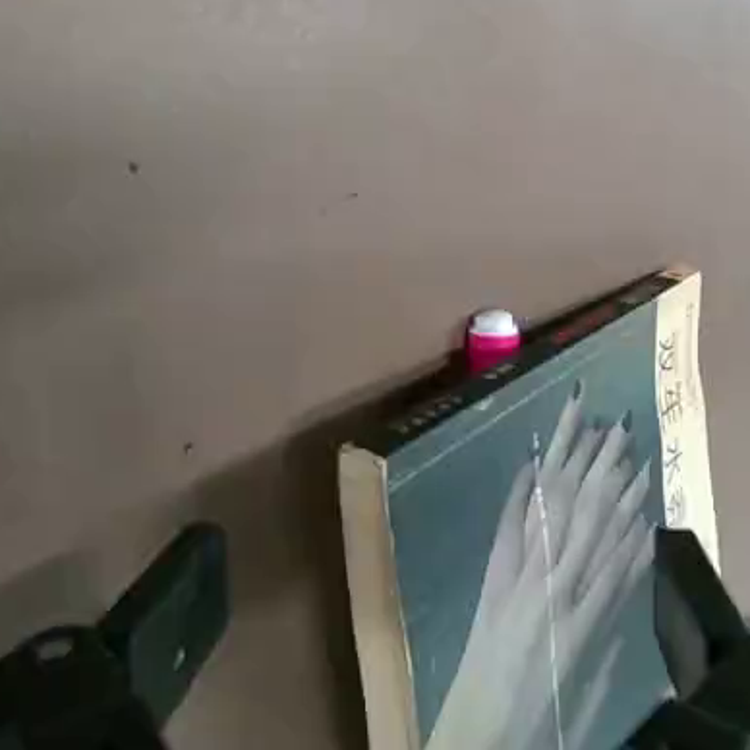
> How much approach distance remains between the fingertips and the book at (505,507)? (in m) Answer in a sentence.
The gripper's remaining advance to be level with the book at (505,507) is 0.044 m.
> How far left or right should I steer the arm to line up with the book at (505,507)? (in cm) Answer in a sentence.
Laterally, the book at (505,507) lies away from the gripper tips by 1.3 cm right.
